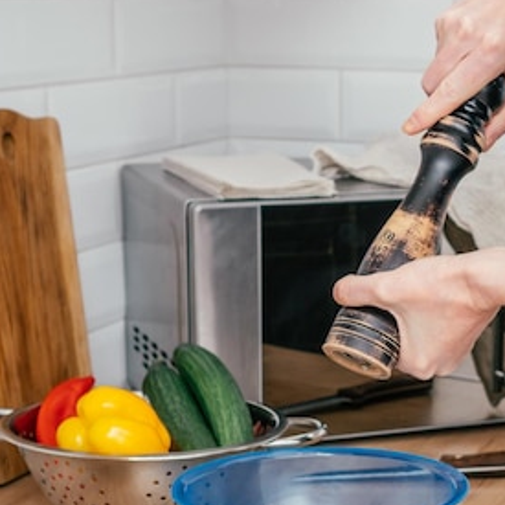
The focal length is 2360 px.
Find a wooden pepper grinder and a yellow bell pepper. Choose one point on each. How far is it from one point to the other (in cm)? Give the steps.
Wooden pepper grinder: at (414, 230), depth: about 182.1 cm
Yellow bell pepper: at (112, 425), depth: about 206.2 cm
Offset across the image: about 31.4 cm
Depth offset = 206.2 - 182.1 = 24.1 cm
Distance = sqrt(offset across the image^2 + depth offset^2) = sqrt(31.4^2 + 24.1^2) = 39.6 cm
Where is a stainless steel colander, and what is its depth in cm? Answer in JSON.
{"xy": [125, 476], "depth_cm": 203.9}
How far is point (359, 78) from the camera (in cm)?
271.8
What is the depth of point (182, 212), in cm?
228.3
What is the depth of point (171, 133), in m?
2.62
